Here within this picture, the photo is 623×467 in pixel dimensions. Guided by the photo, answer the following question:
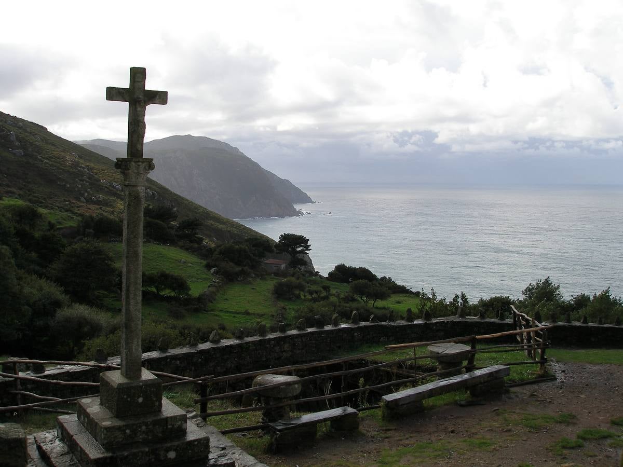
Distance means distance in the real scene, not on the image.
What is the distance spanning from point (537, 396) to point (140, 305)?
7.51 metres

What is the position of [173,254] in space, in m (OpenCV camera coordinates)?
(-11.08, 1.69, 43.47)

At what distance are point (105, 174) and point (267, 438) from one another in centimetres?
7290

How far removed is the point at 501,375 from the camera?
32.7ft

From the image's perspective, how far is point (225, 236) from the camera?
74.4 m

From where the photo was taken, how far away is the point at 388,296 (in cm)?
4541

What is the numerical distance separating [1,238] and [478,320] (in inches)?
1041

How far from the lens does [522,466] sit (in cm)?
674

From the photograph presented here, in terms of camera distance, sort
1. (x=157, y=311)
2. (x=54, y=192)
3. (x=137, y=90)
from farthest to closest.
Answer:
(x=54, y=192)
(x=157, y=311)
(x=137, y=90)

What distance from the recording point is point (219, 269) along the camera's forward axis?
1676 inches

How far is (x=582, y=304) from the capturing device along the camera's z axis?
3450 cm

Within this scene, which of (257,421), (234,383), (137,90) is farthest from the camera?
(234,383)

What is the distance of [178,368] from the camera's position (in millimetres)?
11875

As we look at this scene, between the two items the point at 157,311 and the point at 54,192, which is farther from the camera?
the point at 54,192

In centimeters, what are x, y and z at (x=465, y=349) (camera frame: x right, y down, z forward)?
(298, 225, 1047)

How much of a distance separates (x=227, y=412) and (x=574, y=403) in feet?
20.1

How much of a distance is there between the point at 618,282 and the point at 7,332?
6873cm

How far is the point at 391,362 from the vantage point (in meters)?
9.09

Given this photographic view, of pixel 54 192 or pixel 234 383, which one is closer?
pixel 234 383

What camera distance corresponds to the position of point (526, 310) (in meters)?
28.0

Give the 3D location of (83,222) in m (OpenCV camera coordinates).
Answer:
(-18.45, -0.86, 43.81)

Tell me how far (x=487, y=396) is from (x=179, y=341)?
10413 mm

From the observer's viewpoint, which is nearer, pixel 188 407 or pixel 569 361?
pixel 188 407
